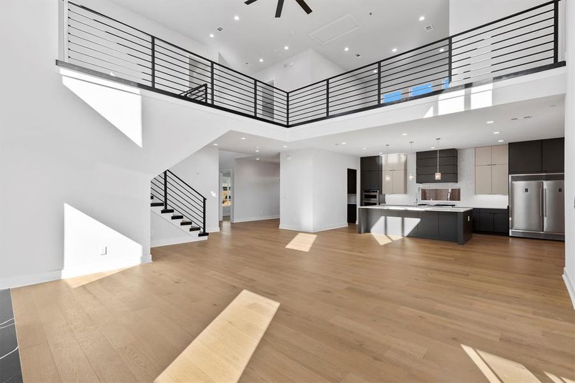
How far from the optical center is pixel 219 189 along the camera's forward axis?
12992mm

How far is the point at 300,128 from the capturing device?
736 centimetres

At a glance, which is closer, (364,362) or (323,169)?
(364,362)

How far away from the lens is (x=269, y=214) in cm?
1298

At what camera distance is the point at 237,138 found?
23.6 feet

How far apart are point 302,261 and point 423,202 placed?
21.2ft

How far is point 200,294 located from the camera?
333 centimetres

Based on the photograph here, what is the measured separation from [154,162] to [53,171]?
4.74 feet

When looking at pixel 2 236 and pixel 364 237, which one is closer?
pixel 2 236

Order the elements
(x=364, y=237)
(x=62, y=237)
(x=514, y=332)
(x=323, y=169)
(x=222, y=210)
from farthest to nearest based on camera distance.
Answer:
(x=222, y=210) > (x=323, y=169) > (x=364, y=237) > (x=62, y=237) > (x=514, y=332)

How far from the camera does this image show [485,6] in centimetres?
546

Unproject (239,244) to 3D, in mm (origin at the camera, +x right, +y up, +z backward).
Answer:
(-1206, -1343, -6555)

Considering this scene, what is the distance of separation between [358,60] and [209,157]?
20.9ft

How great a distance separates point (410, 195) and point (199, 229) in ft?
24.8

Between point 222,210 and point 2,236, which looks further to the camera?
point 222,210

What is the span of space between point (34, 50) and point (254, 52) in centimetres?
628

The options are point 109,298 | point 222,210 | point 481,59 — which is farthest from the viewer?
point 222,210

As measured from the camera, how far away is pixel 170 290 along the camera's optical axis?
3488 mm

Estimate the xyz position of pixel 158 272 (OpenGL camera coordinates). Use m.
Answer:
(-2.12, -1.34, -4.27)

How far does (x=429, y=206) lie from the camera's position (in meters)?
8.38

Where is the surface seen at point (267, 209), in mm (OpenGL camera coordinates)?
(-1010, -868, -12867)

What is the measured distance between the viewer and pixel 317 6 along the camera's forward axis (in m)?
6.53

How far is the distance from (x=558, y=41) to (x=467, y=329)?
4.86 meters
